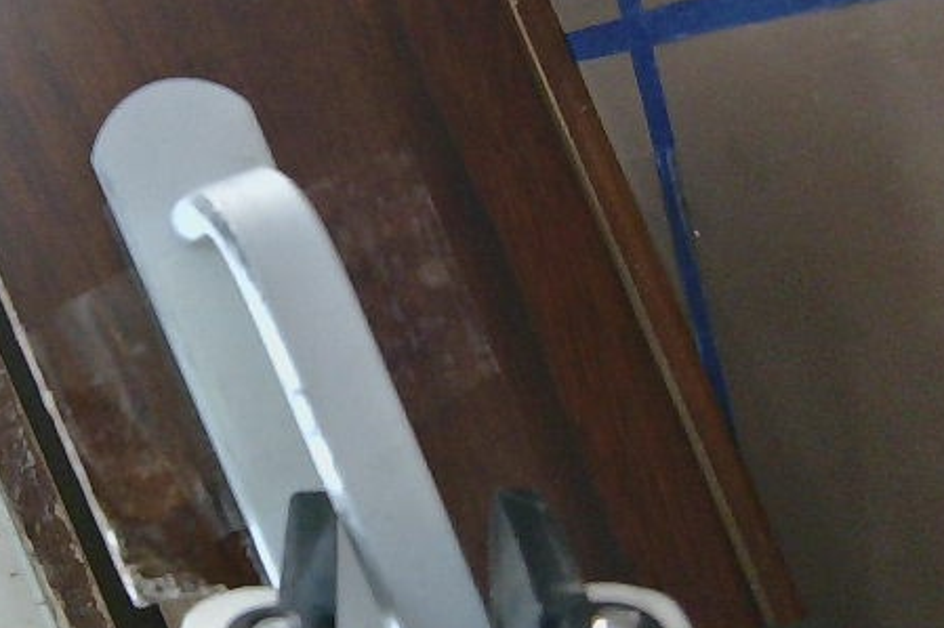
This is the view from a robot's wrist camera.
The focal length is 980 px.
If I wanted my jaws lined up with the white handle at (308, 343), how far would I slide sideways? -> 17mm to the left to line up with the white handle at (308, 343).
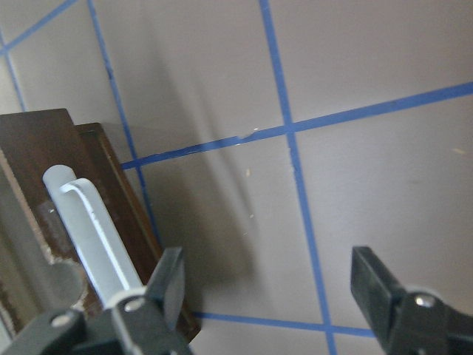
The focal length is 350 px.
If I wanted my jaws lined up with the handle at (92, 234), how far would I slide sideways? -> 150mm to the left to line up with the handle at (92, 234).
